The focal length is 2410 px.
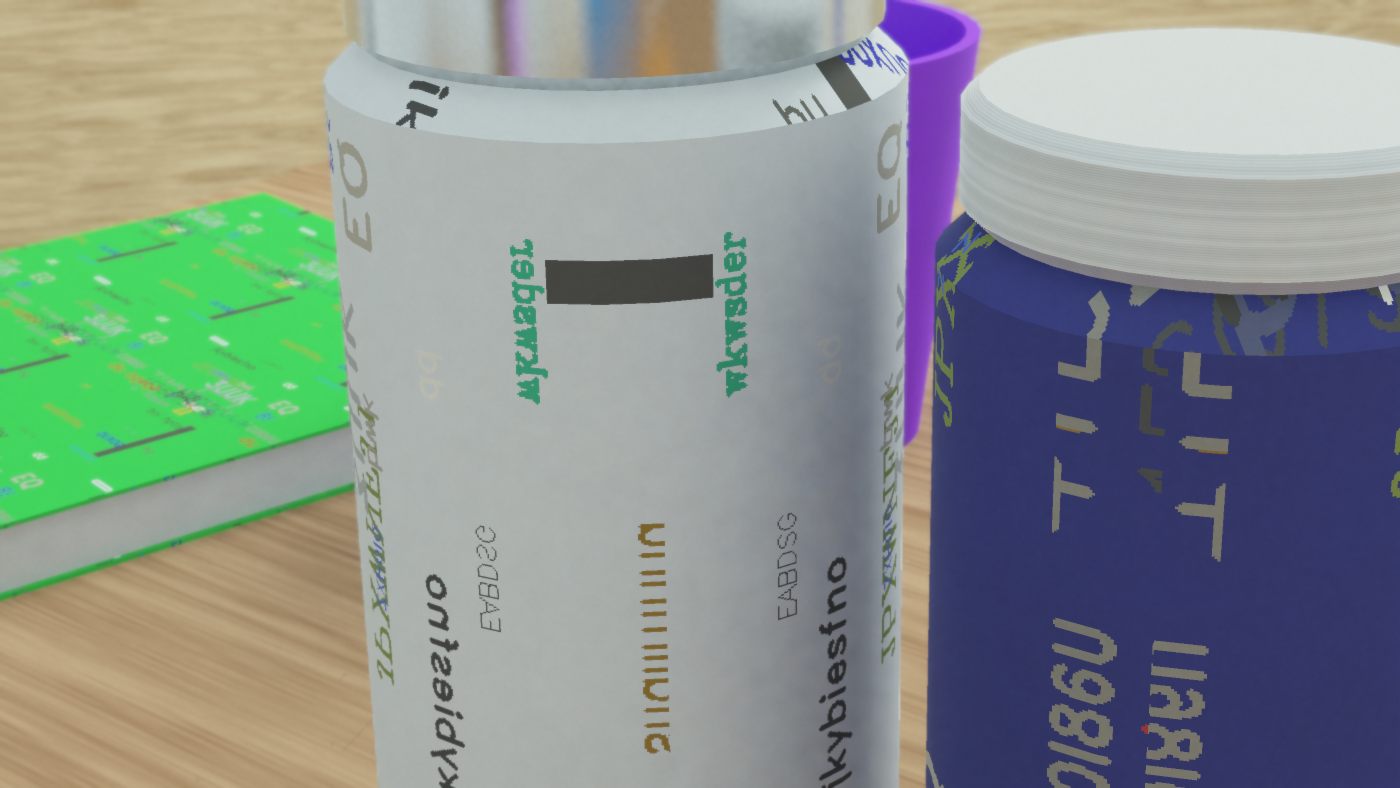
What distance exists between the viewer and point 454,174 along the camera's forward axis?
0.289 metres

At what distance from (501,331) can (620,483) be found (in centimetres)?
2.4

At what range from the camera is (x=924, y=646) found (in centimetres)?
43.8

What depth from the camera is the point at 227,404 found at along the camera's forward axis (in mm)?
514

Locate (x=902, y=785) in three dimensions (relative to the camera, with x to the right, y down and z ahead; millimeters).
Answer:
(33, 64, 393)

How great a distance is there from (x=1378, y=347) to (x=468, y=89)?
111 millimetres

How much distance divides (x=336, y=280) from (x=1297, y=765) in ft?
1.201

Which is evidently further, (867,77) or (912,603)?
(912,603)

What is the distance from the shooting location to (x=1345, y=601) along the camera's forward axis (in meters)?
0.259

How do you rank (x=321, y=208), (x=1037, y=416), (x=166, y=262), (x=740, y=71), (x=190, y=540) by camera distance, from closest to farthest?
(x=1037, y=416)
(x=740, y=71)
(x=190, y=540)
(x=166, y=262)
(x=321, y=208)

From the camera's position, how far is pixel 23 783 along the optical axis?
1.309ft

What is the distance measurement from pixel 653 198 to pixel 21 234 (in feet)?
10.350

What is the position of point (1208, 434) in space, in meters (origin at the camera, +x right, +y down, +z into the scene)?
(0.053, 0.004, 0.251)

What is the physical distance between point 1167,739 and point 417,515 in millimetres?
102

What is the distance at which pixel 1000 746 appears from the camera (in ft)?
0.915

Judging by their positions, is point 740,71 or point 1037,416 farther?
point 740,71

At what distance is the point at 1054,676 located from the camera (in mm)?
269

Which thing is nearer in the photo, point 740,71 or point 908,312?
point 740,71

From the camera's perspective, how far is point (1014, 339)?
260 millimetres

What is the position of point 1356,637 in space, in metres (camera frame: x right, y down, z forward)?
(0.071, 0.026, 0.261)

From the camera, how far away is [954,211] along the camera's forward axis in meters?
0.685

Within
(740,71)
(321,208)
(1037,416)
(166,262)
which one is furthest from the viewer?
(321,208)
